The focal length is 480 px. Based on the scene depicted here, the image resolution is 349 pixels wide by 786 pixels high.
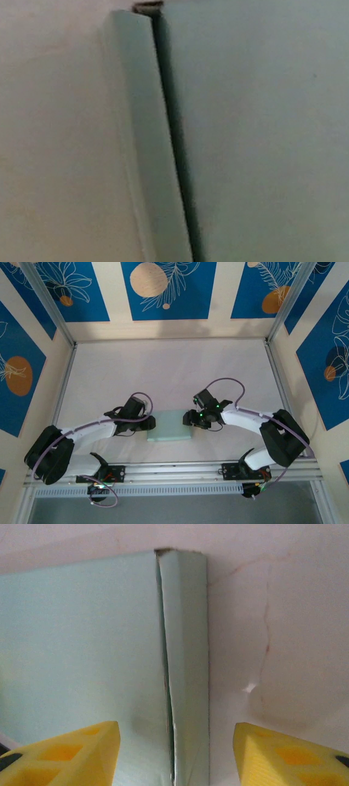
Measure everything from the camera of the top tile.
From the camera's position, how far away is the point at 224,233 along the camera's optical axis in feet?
0.375

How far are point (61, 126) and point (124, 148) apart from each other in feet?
0.044

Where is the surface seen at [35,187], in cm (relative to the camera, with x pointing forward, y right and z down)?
(10.1, -2.8, 1.1)

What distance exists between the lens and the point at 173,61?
107mm

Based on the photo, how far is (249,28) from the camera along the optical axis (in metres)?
0.113

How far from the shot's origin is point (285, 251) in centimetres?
11.7

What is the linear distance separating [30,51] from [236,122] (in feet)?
0.154

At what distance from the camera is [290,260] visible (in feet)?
0.386

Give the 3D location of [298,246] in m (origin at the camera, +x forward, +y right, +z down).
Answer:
(0.118, 0.032, 0.030)

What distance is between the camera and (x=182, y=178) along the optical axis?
4.36 inches

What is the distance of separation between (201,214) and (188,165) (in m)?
0.012

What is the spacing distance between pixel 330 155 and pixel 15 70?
7.6 centimetres

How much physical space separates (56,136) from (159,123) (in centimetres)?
2.2

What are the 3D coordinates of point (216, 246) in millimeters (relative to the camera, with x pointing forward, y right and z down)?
(114, 10, 28)

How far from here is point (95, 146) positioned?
0.340ft

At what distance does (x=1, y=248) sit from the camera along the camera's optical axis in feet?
0.330

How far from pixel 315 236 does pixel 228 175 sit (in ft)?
0.096

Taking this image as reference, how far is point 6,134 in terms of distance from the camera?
99 millimetres
